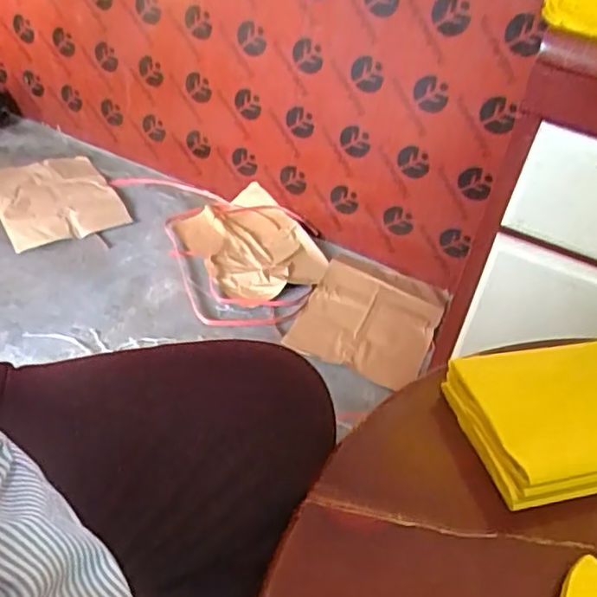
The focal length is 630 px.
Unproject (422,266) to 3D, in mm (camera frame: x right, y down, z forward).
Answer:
(287, -75, 1464)

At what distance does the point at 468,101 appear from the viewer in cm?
118.0

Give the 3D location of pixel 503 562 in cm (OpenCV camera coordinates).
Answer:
(13.6, 17.5, 42.0)

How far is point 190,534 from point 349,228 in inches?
47.19

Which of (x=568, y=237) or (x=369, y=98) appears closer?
(x=568, y=237)

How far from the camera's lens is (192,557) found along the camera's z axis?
39.6 centimetres

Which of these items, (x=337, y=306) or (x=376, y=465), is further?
(x=337, y=306)

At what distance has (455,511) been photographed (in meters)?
0.447

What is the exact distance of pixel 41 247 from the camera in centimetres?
141.5

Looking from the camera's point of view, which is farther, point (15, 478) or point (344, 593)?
point (344, 593)

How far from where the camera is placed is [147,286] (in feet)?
4.353

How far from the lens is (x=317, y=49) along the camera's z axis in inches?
48.85

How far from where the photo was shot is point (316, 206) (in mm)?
1538

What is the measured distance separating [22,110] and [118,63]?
424 mm

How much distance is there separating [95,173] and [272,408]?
4.503ft

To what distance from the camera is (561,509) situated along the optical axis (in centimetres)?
46.4

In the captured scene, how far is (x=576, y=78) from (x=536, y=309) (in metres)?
0.284

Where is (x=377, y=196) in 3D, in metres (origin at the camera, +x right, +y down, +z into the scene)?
(0.177, -0.227, 1.413)

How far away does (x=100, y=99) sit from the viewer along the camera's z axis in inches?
64.80

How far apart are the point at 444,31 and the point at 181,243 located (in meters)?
0.744

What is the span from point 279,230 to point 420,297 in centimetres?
37.5

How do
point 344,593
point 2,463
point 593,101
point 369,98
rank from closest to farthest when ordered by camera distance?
point 2,463 → point 344,593 → point 593,101 → point 369,98

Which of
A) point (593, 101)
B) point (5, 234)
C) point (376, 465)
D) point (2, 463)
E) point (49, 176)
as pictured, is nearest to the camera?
point (2, 463)
